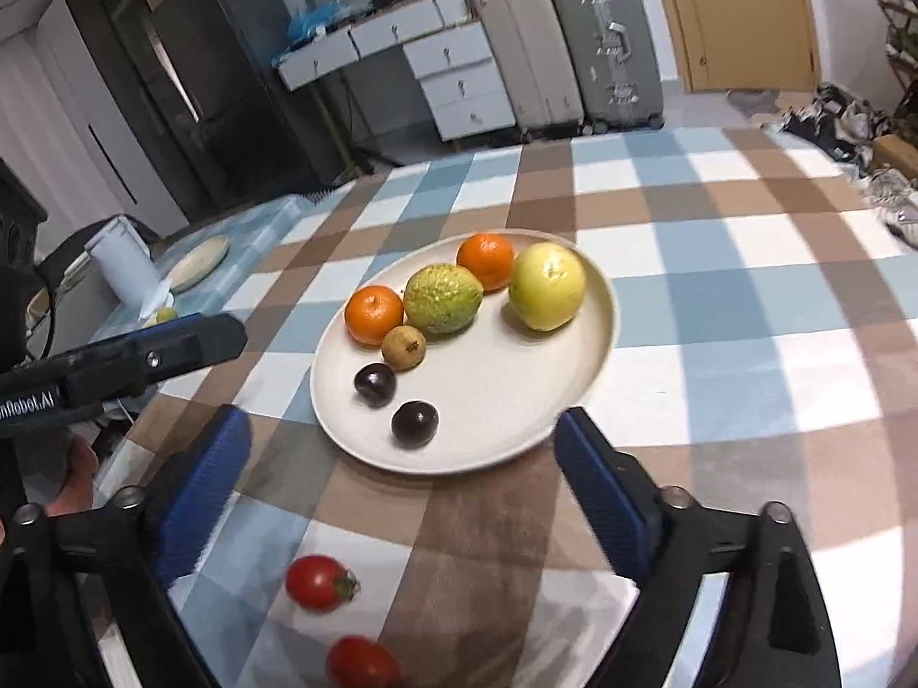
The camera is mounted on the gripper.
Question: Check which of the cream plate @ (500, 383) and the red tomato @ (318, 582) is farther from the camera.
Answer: The cream plate

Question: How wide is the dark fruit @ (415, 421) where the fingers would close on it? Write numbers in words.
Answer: One inch

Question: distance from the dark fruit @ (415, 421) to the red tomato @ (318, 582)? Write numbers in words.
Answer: Four inches

